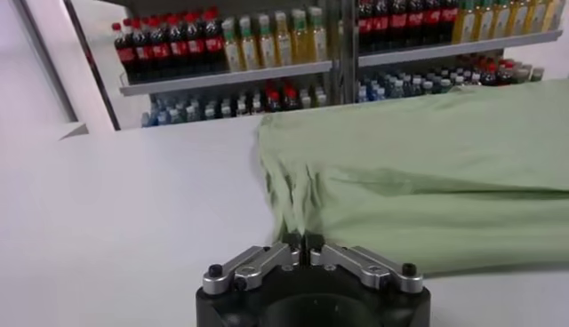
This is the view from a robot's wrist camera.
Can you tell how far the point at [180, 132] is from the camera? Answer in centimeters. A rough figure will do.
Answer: 46 centimeters
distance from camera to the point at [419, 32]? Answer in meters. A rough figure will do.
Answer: 1.22 meters
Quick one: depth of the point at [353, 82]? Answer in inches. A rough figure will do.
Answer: 46 inches
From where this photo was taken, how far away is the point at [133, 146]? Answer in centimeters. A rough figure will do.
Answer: 43 centimeters
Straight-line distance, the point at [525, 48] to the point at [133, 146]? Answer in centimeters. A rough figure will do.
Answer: 191 centimeters
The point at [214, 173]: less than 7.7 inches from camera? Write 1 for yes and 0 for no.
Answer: 0
